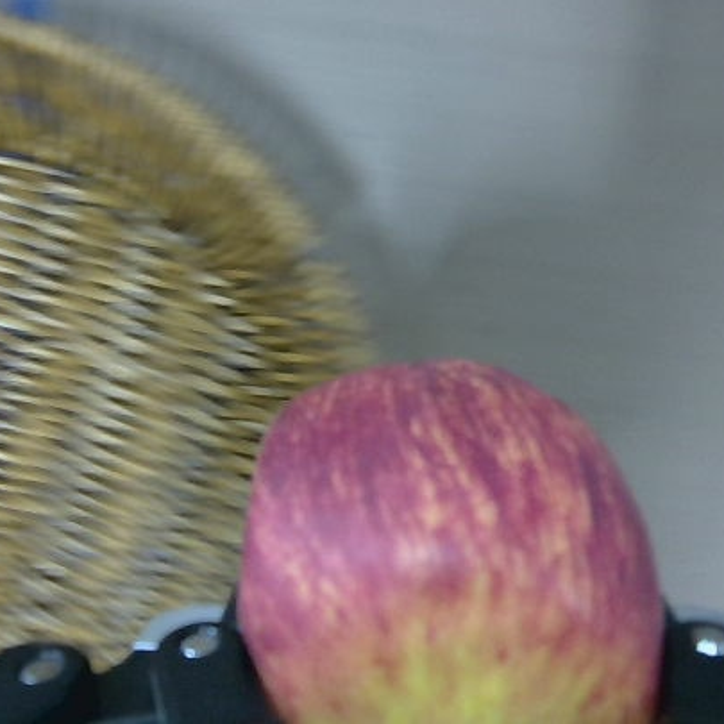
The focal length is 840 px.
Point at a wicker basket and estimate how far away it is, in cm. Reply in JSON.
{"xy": [67, 286], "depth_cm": 26.2}
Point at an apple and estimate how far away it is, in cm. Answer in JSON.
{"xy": [447, 553], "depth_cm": 10.5}
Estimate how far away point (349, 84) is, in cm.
24.3
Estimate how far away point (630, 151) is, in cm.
24.5
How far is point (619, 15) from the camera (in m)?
0.235
